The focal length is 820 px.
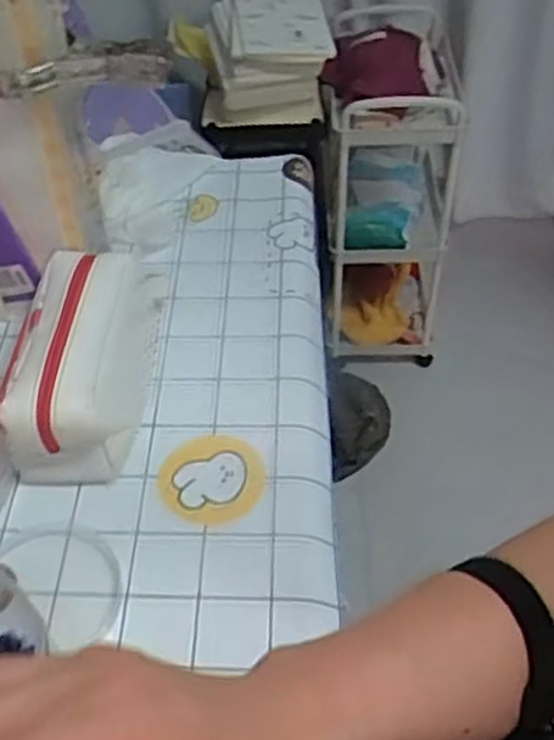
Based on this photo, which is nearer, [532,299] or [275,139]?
[275,139]

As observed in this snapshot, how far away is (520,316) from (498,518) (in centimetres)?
46.1

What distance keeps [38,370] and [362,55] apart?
108.5 cm

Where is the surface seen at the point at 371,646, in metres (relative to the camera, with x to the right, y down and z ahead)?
(0.043, 0.126, 0.376)

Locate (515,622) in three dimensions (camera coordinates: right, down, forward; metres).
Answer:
(0.115, 0.122, 0.403)

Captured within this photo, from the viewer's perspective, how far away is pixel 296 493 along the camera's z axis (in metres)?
0.614

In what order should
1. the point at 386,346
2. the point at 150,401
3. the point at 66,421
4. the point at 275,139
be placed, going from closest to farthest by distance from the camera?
the point at 66,421 → the point at 150,401 → the point at 275,139 → the point at 386,346

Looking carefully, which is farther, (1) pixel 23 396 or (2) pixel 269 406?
(2) pixel 269 406

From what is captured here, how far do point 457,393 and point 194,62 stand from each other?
2.887 ft

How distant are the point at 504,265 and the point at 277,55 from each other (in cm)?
84.0

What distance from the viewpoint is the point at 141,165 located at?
868mm

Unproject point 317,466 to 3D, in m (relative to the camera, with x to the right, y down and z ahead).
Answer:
(0.031, 0.074, 0.636)

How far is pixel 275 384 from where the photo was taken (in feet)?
2.258

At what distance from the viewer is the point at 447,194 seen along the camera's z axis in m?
1.893

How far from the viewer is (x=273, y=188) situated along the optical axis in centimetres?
88.7

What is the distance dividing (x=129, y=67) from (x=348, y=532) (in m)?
1.399

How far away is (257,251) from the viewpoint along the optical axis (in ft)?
2.672

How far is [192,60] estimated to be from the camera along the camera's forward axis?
147.3 cm

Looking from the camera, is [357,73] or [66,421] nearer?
[66,421]

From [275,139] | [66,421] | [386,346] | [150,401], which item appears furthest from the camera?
[386,346]

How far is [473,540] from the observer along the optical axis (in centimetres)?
188.5

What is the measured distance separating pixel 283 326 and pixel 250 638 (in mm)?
296

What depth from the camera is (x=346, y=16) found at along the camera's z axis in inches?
62.06
